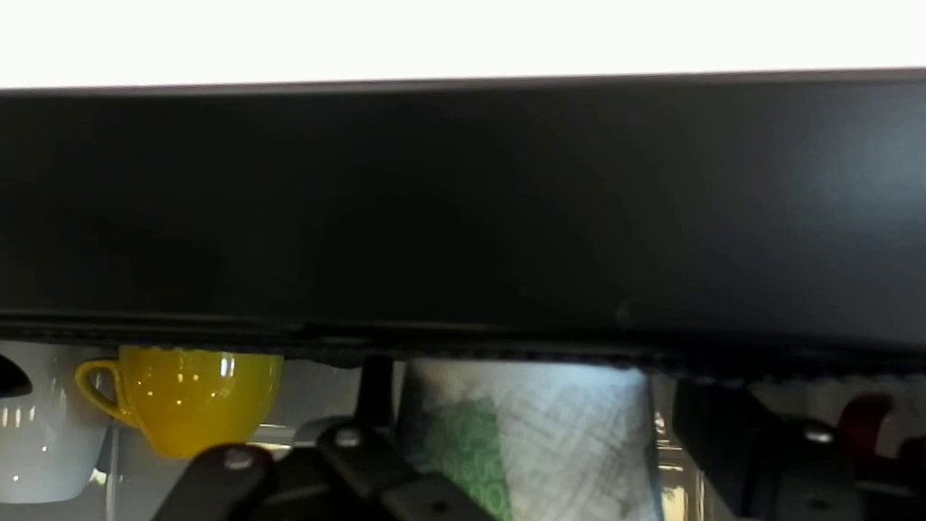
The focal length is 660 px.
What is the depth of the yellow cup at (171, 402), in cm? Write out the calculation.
Actual size ≈ 10.9 cm
Opposite edges: (84, 398), (271, 408)
Size in pixels = √((271 − 84)² + (408 − 398)²) = 187 px
Depth = focal length × actual size / size in pixels = 660 × 10.9 / 187 = 38.5 cm
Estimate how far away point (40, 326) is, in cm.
14.1
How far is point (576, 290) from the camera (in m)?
0.120
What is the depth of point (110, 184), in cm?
13.6
